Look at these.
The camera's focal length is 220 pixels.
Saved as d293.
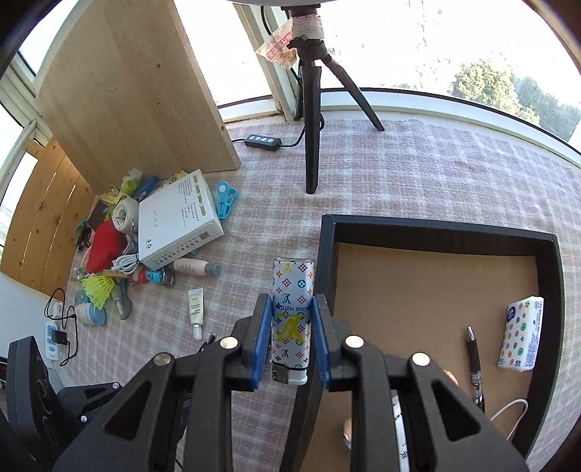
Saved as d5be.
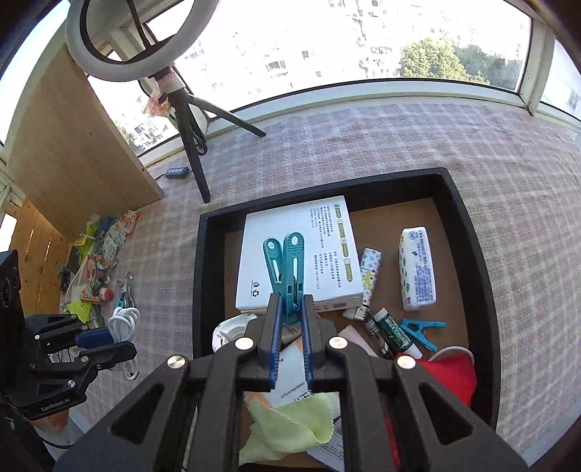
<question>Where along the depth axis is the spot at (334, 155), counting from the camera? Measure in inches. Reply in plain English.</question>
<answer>From where the picture was taken, the spot at (334, 155) is about 12.6 inches away.</answer>
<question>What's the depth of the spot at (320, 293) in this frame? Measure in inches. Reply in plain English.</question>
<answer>The z-distance from the camera to the spot at (320, 293) is 7.5 inches.</answer>
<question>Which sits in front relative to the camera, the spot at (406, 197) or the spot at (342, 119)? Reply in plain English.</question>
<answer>Looking at the spot at (406, 197) and the spot at (342, 119), the camera sits closer to the spot at (406, 197).</answer>
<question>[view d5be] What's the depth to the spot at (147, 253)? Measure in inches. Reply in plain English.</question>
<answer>The range from the camera to the spot at (147, 253) is 13.7 inches.</answer>
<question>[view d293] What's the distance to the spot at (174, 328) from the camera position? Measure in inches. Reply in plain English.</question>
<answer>In camera coordinates, the spot at (174, 328) has a depth of 10.3 inches.</answer>
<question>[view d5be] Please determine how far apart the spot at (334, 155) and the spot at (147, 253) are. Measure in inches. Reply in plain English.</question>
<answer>Taking depth into account, the spot at (334, 155) and the spot at (147, 253) are 14.3 inches apart.</answer>
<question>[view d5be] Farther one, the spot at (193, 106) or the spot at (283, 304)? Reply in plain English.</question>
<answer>Of the two, the spot at (193, 106) and the spot at (283, 304), the farther is the spot at (193, 106).</answer>
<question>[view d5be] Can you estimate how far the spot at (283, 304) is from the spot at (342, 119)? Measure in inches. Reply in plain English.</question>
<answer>The direct distance between the spot at (342, 119) and the spot at (283, 304) works out to 13.9 inches.</answer>
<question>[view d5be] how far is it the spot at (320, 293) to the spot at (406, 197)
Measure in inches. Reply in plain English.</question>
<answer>The real-world distance between the spot at (320, 293) and the spot at (406, 197) is approximately 6.7 inches.</answer>
